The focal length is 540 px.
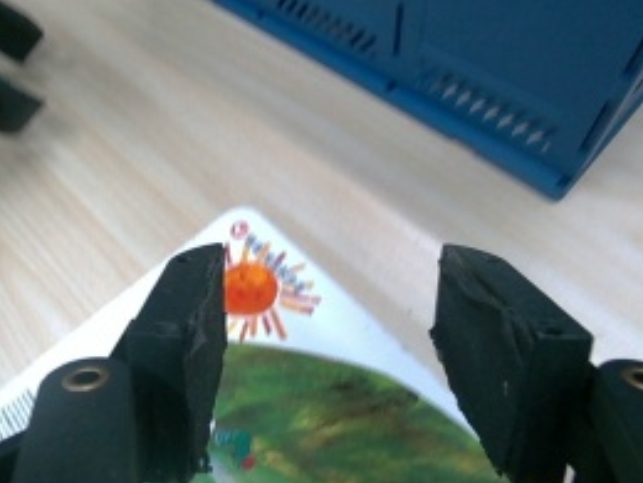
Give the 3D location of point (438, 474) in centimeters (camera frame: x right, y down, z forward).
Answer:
(3.4, 6.8, 15.8)

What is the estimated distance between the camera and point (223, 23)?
278 millimetres

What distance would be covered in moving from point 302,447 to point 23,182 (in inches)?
6.80

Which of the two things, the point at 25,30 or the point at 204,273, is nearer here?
the point at 204,273

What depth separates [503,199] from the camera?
0.708ft

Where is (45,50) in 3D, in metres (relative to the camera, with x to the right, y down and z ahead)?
(-0.147, -0.102, 0.277)

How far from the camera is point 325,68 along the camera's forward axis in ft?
0.842

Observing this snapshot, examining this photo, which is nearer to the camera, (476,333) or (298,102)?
(476,333)

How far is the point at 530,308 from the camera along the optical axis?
7.7 cm

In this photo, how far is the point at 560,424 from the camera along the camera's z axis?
0.242 ft

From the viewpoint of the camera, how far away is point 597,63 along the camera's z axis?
0.559ft

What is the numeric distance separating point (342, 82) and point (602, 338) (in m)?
0.150

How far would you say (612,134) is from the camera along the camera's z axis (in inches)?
8.62

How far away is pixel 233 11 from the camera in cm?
27.6

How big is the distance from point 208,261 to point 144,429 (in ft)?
0.100

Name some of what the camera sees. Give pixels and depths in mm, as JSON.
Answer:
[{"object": "rack", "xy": [505, 55], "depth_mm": 191}, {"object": "cover", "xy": [342, 414], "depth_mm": 168}]

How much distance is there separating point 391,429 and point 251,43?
0.196 meters

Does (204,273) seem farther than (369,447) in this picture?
No
